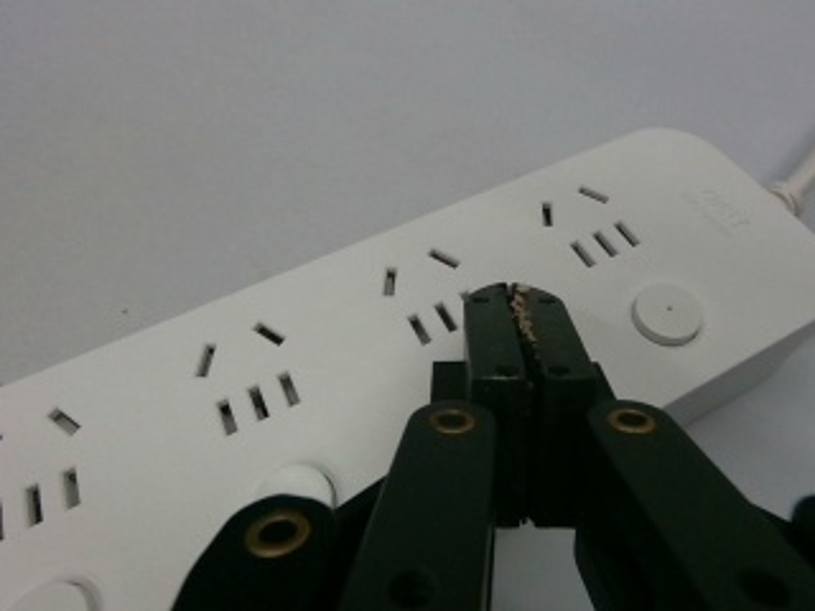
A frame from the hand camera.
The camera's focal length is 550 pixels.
**Suppose someone exchanges the positions of the round white switch button at column 666, row 306 and the power strip; where would the power strip sit relative to the round white switch button at column 666, row 306 in the photo, left or right?**
right

**After a horizontal flip of the picture, which one should I tell a viewer is the rightmost, the round white switch button at column 666, row 306 or the power strip?**
the power strip

**In top-left-origin pixel coordinates, is the y of the power strip minus the y of the round white switch button at column 666, row 306 positive or negative?**
positive

